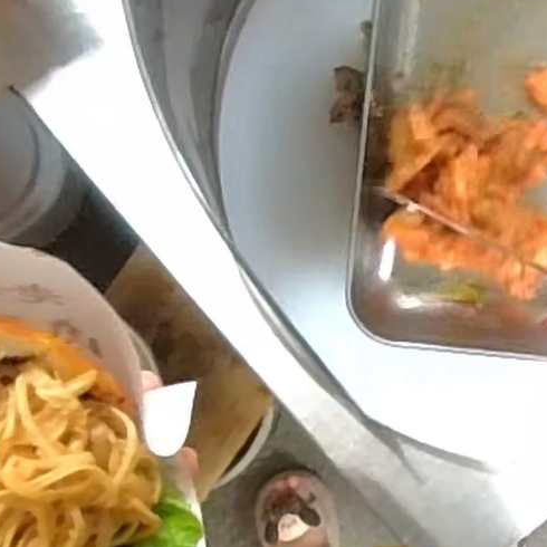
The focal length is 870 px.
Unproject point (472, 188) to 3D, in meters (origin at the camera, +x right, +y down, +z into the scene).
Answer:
(0.113, -0.048, 0.503)

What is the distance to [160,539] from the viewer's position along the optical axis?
0.257 metres

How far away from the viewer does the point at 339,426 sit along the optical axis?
0.552m

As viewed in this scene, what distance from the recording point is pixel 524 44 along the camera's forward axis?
52.0 centimetres

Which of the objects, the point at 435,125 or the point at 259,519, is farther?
the point at 259,519

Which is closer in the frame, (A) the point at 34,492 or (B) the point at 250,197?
(A) the point at 34,492

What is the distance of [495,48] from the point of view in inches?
20.49

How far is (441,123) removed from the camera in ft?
1.677

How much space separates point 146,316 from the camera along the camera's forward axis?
1110 millimetres

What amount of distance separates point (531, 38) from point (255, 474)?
94.7cm

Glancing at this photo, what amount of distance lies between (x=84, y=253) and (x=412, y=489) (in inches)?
30.39

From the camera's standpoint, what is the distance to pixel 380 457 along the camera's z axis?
1.788ft

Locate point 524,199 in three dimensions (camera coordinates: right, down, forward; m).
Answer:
(0.143, -0.042, 0.503)

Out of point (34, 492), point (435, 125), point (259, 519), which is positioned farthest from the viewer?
point (259, 519)

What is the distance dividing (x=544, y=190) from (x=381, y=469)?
19.5cm

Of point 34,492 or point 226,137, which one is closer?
point 34,492

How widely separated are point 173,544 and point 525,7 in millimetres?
392

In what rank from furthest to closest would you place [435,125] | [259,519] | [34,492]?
[259,519], [435,125], [34,492]

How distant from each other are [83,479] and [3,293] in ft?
0.181

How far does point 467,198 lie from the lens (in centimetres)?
50.1

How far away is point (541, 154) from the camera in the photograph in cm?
51.3

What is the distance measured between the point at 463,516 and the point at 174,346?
24.44 inches

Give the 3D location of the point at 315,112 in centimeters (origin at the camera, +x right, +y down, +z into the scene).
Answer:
(2.7, -10.2, 56.6)
